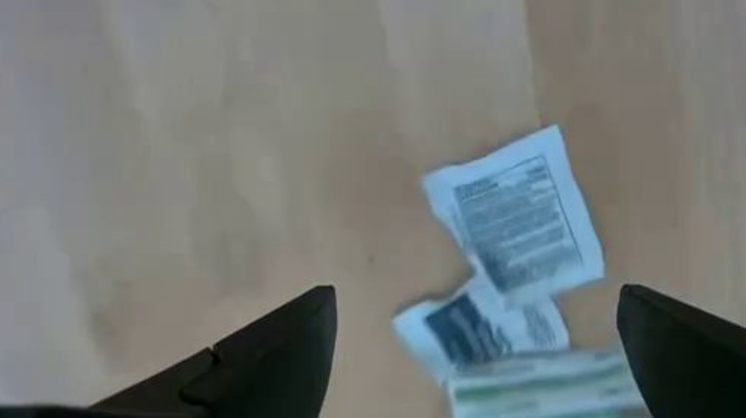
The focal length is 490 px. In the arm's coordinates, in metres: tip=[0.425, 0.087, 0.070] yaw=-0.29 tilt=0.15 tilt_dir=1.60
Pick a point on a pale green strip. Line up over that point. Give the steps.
Pale green strip: at (548, 402)
Spot straight below the gripper: (468, 234)
Gap right in the image ≈ 0.031 m
Gap up in the image ≈ -0.066 m
Image right, in the arm's axes = (cos(yaw), sin(yaw)) = (cos(-0.29), sin(-0.29)) = (0.958, -0.286)
Image up, in the arm's axes = (-sin(yaw), cos(yaw)) = (0.286, 0.958)
Move = gap right × image right + gap up × image up = 0.031 × (0.958, -0.286) + (-0.066) × (0.286, 0.958) = (0.011, -0.072) m
New position = tip + move = (0.425, 0.087) + (0.011, -0.072) = (0.436, 0.015) m
Length of the move = √(0.011² + (-0.072)²) = 0.073 m
Lined up to begin with (within 0.02 m)? 0.073 ≥ 0.02, so no
